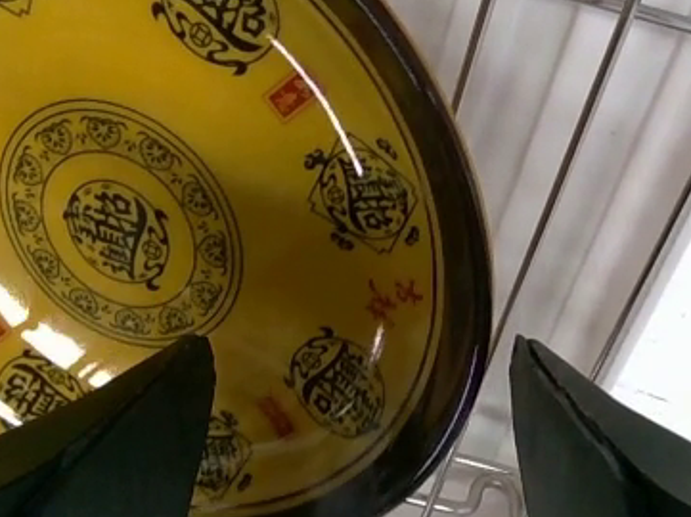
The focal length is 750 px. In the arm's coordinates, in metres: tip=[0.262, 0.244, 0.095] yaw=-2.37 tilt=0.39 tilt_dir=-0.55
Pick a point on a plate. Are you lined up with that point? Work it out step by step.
Plate: pixel (117, 117)
Spot straight below the gripper: (361, 355)
Gap right in the image ≈ -0.046 m
Gap up in the image ≈ 0.045 m
Image right, in the arm's axes = (cos(yaw), sin(yaw)) = (cos(-2.37), sin(-2.37)) = (-0.717, -0.697)
Image up, in the arm's axes = (-sin(yaw), cos(yaw)) = (0.697, -0.717)
Move = gap right × image right + gap up × image up = -0.046 × (-0.717, -0.697) + 0.045 × (0.697, -0.717) = (0.064, 0.000) m
New position = tip + move = (0.262, 0.244) + (0.064, 0.000) = (0.326, 0.244) m
Distance to move = √(0.064² + 0.000²) = 0.064 m
Lined up (within 0.02 m)? 0.064 ≥ 0.02, so no
